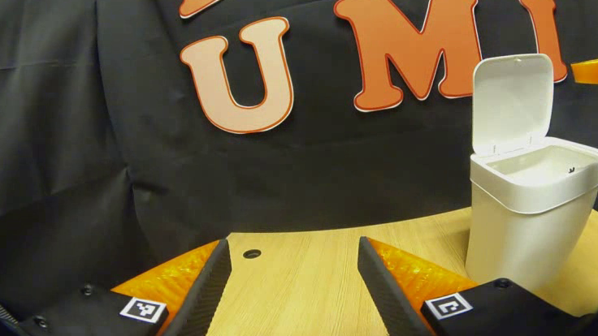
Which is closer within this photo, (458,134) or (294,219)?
(458,134)

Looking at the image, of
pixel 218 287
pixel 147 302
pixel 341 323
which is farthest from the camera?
pixel 341 323

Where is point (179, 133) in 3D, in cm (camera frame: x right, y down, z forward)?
(-36.5, -11.0, 72.6)

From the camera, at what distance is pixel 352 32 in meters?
0.52

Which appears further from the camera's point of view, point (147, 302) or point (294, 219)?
point (294, 219)

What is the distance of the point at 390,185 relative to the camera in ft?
2.20

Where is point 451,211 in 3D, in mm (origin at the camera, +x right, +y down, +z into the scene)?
(441, 160, 661)

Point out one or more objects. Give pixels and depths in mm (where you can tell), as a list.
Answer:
- wooden counter [301, 320]: 452 mm
- white desktop garbage bin [524, 222]

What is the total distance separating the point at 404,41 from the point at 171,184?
0.83 m

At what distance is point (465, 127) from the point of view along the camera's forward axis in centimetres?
54.6

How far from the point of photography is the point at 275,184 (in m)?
0.73

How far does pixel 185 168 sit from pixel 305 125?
1.362 ft

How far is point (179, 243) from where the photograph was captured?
2.904ft

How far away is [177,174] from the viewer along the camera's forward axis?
775 millimetres

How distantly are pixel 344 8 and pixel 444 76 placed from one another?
12.00 inches

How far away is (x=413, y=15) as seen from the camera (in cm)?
47.0

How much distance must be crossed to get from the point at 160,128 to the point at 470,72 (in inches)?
35.05

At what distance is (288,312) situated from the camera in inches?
18.90
